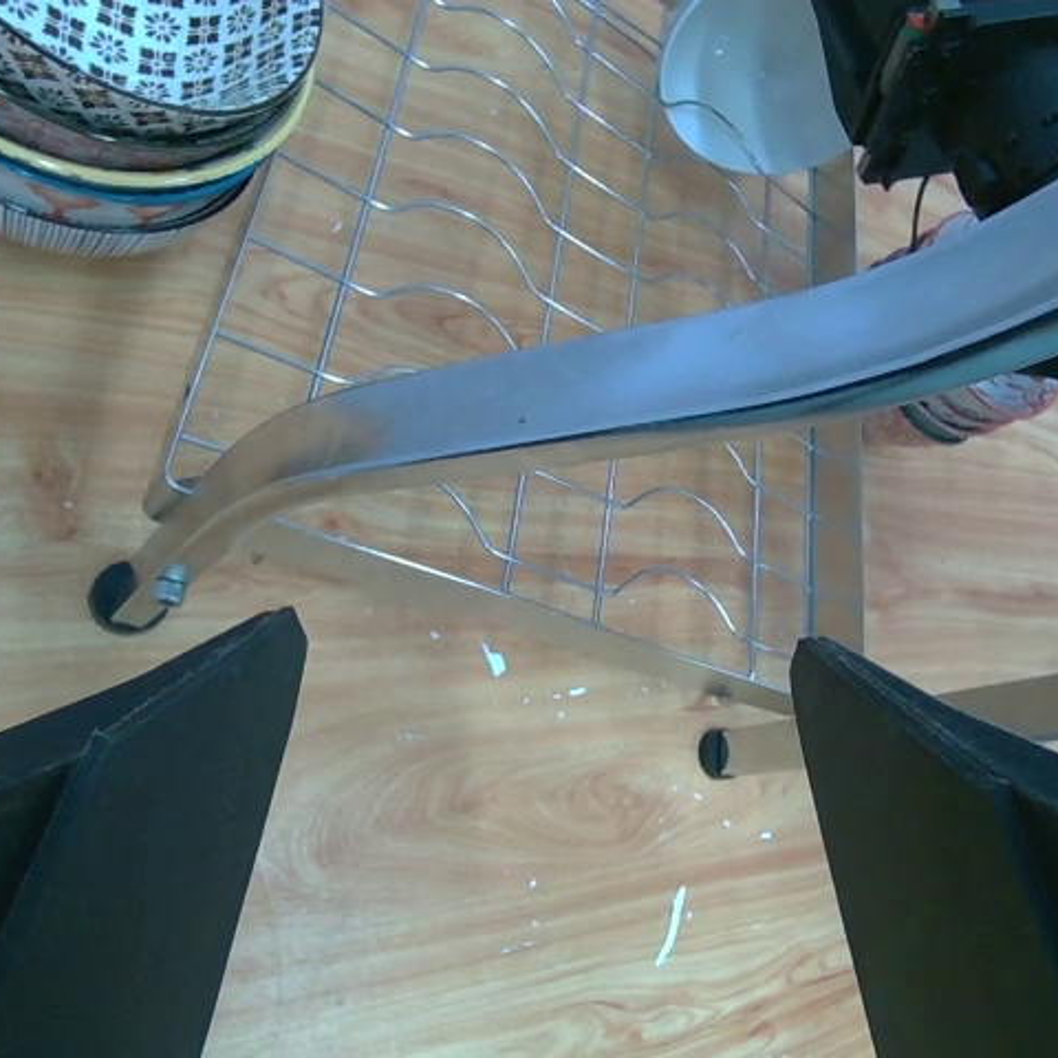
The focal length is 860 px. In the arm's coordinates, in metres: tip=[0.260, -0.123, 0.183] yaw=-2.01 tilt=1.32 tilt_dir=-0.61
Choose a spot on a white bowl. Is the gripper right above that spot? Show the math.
White bowl: at (743, 76)
Going straight down, the gripper lands at: (251, 753)
Gap right in the image ≈ 0.166 m
Gap up in the image ≈ 0.344 m
Image right, in the arm's axes = (cos(yaw), sin(yaw)) = (cos(-2.01), sin(-2.01)) = (-0.425, -0.905)
Image up, in the arm's axes = (-sin(yaw), cos(yaw)) = (0.905, -0.425)
Move = gap right * image right + gap up * image up = 0.166 * (-0.425, -0.905) + 0.344 * (0.905, -0.425) = (0.241, -0.296) m
Goal = tip + move = (0.260, -0.123) + (0.241, -0.296) = (0.501, -0.419) m
Length of the move = sqrt(0.241^2 + (-0.296)^2) = 0.382 m
Lined up (within 0.02 m)? 0.382 >= 0.02, so no
